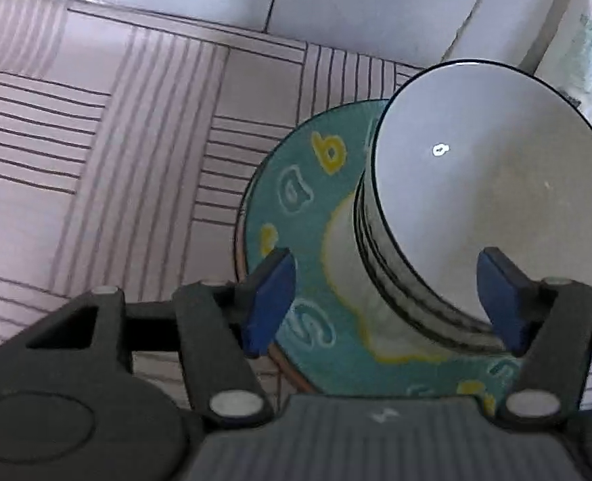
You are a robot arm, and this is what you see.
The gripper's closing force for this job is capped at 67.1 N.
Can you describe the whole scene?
A teal plate with raised-looking letters in yellow and pale tones rests on a light surface patterned with dark stripes. Nested white bowls with dark rims lean on the plate. A black gripper with blue pads comes in from the bottom, and pale tiles can be seen along the top.
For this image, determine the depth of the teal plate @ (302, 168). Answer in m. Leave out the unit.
0.277
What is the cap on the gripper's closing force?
67.1 N
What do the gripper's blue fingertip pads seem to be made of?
They look like a soft rubber or plastic.
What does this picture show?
A gripper is reaching toward white, dark-rimmed bowls that sit tilted on a teal plate decorated with letters.
